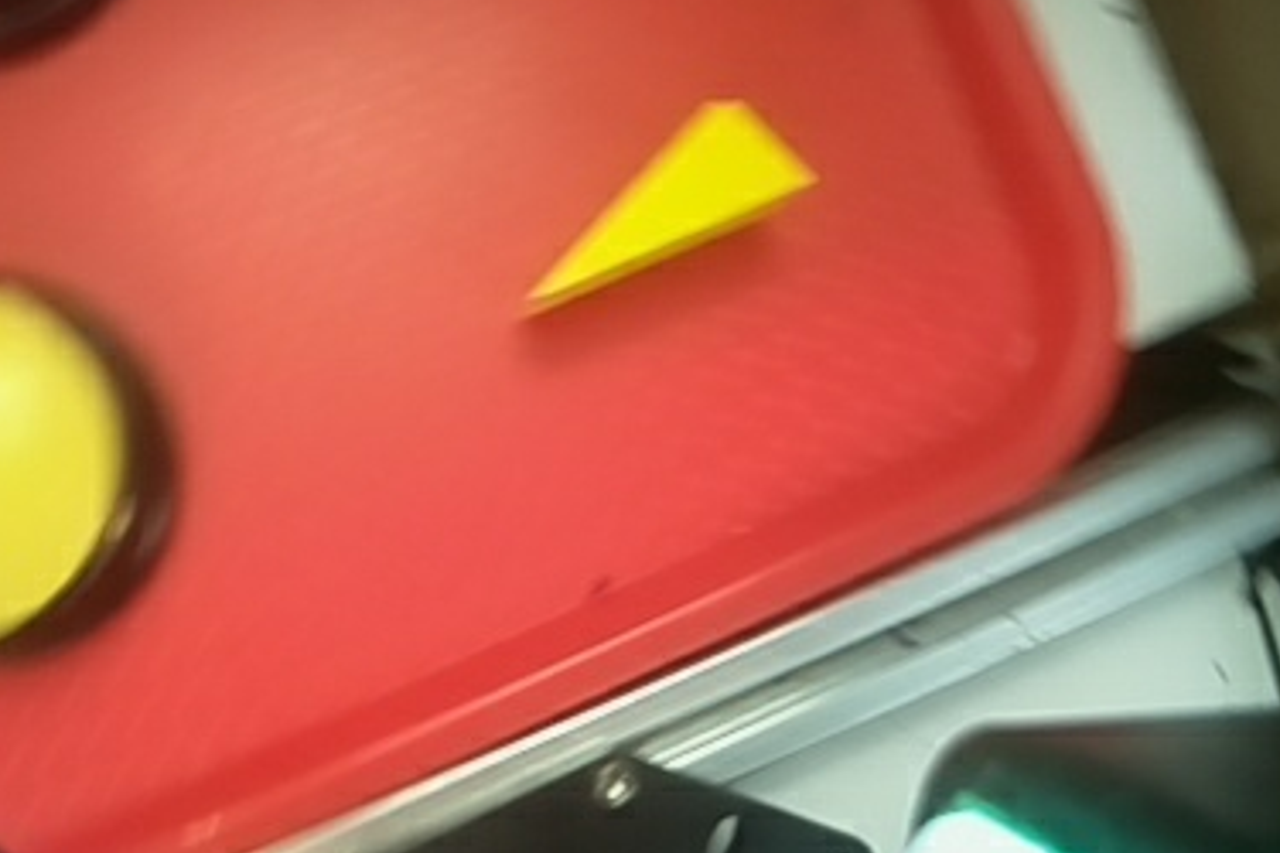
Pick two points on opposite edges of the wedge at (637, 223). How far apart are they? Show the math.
Real size ≈ 6.6 cm
Edges: (526, 298), (773, 134)
Size in the image = √((773 − 526)² + (298 − 134)²) = 296 px
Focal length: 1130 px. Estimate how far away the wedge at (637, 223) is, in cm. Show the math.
Distance = focal length × real size / size in the image = 1130 × 6.6 / 296 = 25.2 cm
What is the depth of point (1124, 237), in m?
0.29
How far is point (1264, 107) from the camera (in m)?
0.28
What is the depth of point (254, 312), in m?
0.27
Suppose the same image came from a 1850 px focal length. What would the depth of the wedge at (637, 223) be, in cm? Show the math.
Distance = focal length × real size / size in the image = 1850 × 6.6 / 296 = 41.2 cm
